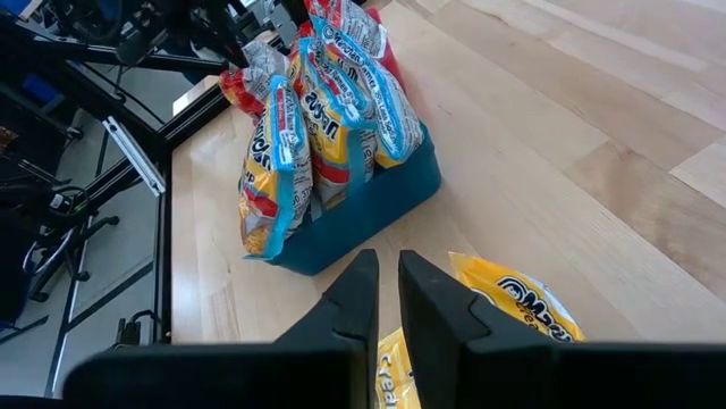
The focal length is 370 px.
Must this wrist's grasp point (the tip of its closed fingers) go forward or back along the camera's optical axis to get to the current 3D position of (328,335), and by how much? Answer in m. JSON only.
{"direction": "back", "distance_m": 0.050}

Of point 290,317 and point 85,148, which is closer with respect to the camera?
point 290,317

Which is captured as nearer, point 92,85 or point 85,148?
point 92,85

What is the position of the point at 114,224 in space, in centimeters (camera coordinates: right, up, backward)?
(-175.3, -14.2, -259.9)

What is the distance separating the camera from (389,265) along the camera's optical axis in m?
0.328

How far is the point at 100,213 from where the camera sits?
2791mm

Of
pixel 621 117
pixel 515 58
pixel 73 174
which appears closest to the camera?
pixel 621 117

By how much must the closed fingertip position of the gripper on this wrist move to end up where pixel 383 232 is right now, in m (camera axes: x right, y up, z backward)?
(0.012, -0.008, -0.243)

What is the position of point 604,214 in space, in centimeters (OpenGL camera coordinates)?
(17.7, -0.7, -26.5)

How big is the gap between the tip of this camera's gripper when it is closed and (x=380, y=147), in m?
0.172

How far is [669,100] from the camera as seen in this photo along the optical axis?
0.286m

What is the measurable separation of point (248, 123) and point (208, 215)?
173mm

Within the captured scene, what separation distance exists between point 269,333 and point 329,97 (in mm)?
226

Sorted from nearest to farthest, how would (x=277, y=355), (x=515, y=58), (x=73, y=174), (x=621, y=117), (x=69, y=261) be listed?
(x=277, y=355), (x=621, y=117), (x=515, y=58), (x=69, y=261), (x=73, y=174)

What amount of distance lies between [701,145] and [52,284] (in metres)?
3.392

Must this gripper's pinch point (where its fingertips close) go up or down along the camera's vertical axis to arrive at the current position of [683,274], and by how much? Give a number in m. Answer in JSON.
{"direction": "down", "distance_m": 0.025}

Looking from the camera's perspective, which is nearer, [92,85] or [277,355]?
[277,355]

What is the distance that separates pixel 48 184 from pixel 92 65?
0.960 ft

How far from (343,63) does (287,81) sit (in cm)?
6.2

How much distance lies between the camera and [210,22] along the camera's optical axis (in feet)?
1.322

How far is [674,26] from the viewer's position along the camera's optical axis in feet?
1.048

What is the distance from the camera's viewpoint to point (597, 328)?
0.757ft

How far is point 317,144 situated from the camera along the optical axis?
0.291 m

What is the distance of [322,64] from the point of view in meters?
0.326

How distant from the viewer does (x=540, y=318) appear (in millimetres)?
160

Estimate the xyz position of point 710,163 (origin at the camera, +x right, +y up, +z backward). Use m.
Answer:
(0.240, 0.028, -0.250)

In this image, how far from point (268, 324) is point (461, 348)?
12.93 inches
